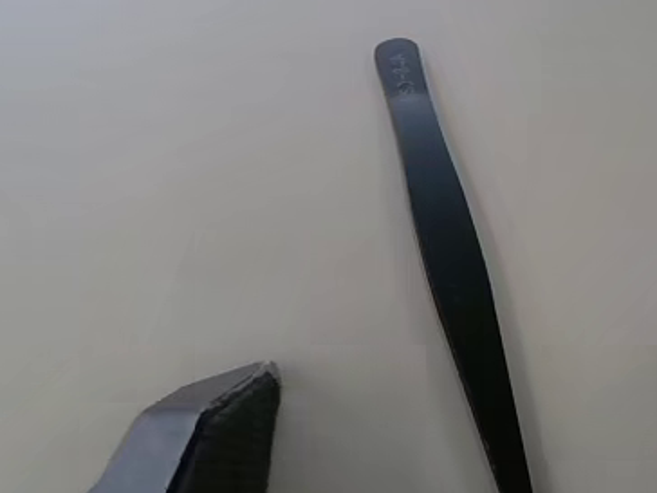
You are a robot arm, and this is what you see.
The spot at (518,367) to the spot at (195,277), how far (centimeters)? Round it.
5 cm
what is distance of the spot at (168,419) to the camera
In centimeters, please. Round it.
7 cm
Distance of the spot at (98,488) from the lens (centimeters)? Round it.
7 cm
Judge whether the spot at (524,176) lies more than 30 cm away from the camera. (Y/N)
N
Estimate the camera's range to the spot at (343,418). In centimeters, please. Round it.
10 cm
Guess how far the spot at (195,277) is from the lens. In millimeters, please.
117 mm
